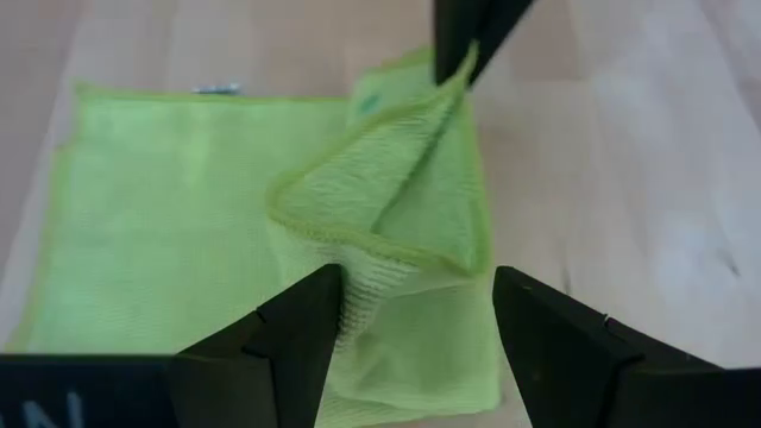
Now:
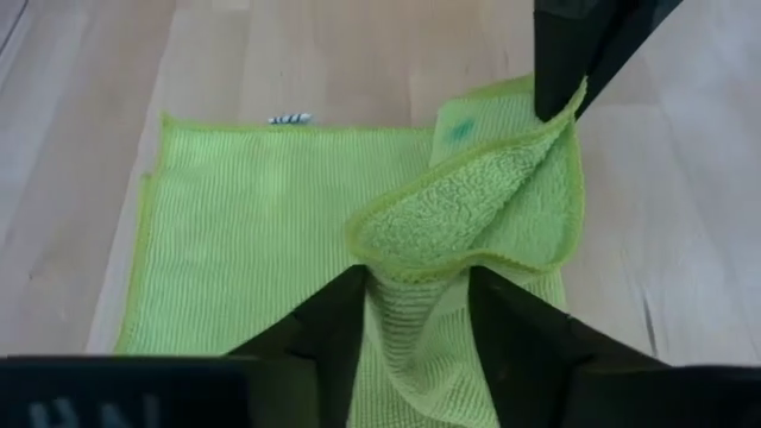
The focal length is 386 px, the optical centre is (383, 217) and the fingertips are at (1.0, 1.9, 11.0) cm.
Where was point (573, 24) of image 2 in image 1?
out of view
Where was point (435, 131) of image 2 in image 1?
[351, 102]
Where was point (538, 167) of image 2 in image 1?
[437, 136]
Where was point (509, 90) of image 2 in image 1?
[414, 60]
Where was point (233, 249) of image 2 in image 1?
[155, 220]
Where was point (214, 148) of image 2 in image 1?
[135, 116]
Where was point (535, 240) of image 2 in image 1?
[443, 213]
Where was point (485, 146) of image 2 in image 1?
[381, 116]
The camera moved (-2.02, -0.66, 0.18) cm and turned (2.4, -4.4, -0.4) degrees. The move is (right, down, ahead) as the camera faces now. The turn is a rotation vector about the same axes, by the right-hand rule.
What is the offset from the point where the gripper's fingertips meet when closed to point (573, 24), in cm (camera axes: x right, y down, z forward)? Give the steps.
In image 1: out of view, so can't triangulate
Estimated depth ≈ 12.3 cm
Right of the camera = (x - centre x) * depth / focal length = (573 - 383) * 12.3 / 386 = 6.1 cm
Down from the camera = (y - centre y) * depth / focal length = (24 - 217) * 12.3 / 386 = -6.2 cm
From the fingertips = (right, down, depth) - fingertips = (6.1, -6.2, 12.3) - (1.0, 1.9, 11.0) = (5.1, -8.1, 1.3) cm
Between the fingers? no
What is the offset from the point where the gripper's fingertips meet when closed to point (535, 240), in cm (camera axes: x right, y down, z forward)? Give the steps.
In image 1: (443, 213)
Lens distortion: small
Corrected for the turn = (443, 213) rotated by (-2.4, 4.4, 0.4) degrees = (474, 230)
Disparity in x = 474 - 535 = -61 px
Pixels from centre = 474 - 383 = 91 px
Depth = (focal length * move right - pixels from centre * move ahead) / disparity = (386 * (-2.02) - 91 * 0.18) / (-61) = (-779.72 - 16.38) / (-61) = -796.1 / (-61) = 13.1 cm
Right of the camera = (x - centre x) * depth / focal length = (535 - 383) * 13.1 / 386 = 5.2 cm
Down from the camera = (y - centre y) * depth / focal length = (240 - 217) * 13.1 / 386 = 0.8 cm
From the fingertips = (right, down, depth) - fingertips = (5.2, 0.8, 13.1) - (1.0, 1.9, 11.0) = (4.2, -1.1, 2.1) cm
Between the fingers? no
